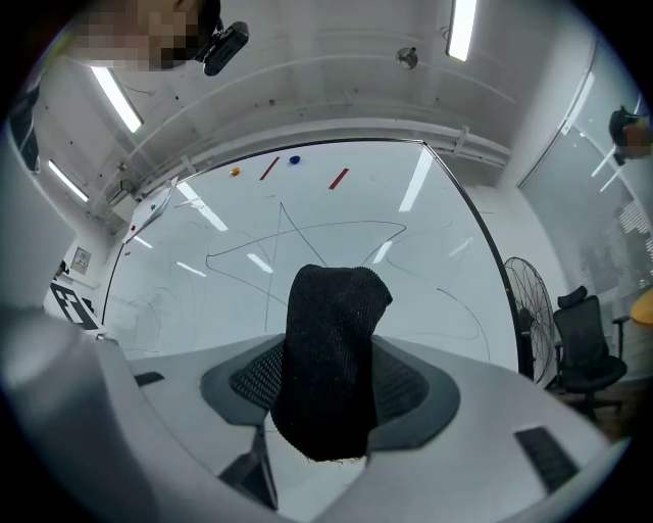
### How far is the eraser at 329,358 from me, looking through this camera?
about 9.0 cm

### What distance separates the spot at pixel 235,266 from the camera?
about 24.4 cm

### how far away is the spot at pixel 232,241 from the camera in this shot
about 26.7 cm

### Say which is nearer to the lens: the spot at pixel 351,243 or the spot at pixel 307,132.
the spot at pixel 351,243

